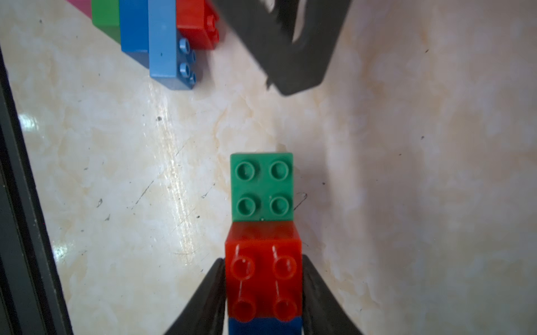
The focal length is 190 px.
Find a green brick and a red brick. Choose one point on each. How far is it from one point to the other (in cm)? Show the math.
Green brick: at (261, 189), depth ≈ 10.1 cm
Red brick: at (262, 277), depth ≈ 8.4 cm
Offset in the image plane ≈ 3.5 cm
Depth offset = 10.1 − 8.4 = 1.7 cm
Straight-line distance = √(offset in the image plane² + depth offset²) = √(3.5² + 1.7²) = 3.9 cm
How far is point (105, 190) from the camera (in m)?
0.17
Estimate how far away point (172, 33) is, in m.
0.13
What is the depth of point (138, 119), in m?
0.16
